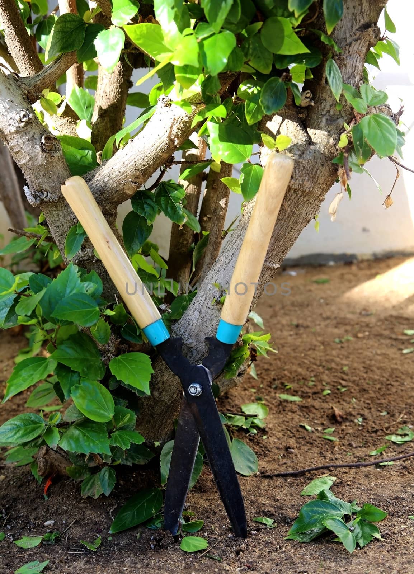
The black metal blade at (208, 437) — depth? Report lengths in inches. 39.0
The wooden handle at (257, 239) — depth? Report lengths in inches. 37.3
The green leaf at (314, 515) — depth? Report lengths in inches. 40.2
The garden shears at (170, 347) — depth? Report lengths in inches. 39.8
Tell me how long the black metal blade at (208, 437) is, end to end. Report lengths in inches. 10.4
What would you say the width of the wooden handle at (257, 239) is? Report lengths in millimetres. 29
